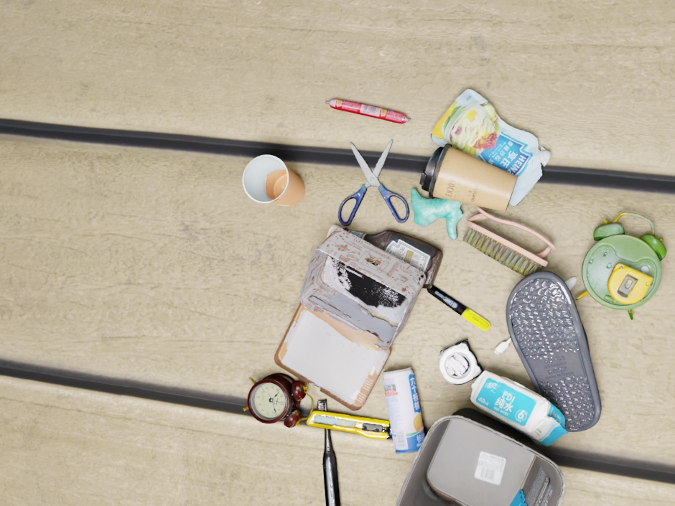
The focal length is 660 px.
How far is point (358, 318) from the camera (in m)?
1.04
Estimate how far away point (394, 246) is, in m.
1.09
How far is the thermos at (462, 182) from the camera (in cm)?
105.6
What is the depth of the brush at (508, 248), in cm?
106.5
